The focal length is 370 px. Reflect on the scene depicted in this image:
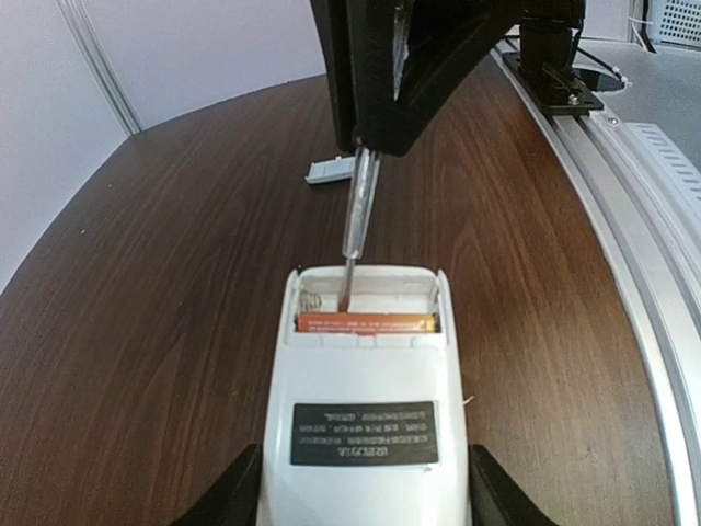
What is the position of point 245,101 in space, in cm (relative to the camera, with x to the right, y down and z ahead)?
(-18.3, -27.8, 53.1)

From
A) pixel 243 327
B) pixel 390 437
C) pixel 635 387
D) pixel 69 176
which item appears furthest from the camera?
pixel 69 176

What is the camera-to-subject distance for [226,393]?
188 mm

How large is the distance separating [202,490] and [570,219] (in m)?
0.267

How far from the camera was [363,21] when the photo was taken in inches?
3.48

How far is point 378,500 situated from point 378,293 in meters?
0.068

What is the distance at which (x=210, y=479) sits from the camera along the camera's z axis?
15.6 cm

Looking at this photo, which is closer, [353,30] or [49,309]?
[353,30]

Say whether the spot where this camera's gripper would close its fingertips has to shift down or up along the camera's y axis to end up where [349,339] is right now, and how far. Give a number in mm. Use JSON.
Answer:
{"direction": "up", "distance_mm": 34}

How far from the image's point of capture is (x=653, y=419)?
123mm

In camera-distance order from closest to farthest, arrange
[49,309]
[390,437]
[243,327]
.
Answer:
[390,437] → [243,327] → [49,309]

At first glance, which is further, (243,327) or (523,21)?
(523,21)

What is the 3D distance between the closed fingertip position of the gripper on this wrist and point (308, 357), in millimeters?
34

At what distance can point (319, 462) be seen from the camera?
0.269 ft

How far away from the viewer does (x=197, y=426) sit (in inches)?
6.98

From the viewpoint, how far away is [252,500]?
7.6cm

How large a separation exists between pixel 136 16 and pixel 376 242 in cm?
68.9

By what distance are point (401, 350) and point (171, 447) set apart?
153 mm

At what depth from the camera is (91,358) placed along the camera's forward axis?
0.231 metres

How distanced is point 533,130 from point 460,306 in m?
0.205

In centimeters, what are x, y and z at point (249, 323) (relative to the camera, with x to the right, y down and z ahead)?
(-6.8, 3.0, 21.8)

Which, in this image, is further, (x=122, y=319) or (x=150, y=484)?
(x=122, y=319)

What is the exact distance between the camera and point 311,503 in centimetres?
7.5

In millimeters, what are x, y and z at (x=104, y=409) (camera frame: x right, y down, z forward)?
(-171, 91, 197)

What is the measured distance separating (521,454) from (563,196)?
0.581ft

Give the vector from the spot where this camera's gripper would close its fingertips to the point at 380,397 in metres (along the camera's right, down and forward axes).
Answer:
(0.004, -0.021, 0.000)

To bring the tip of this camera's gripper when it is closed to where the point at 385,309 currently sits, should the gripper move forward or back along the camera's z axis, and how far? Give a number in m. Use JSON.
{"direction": "forward", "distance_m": 0.028}
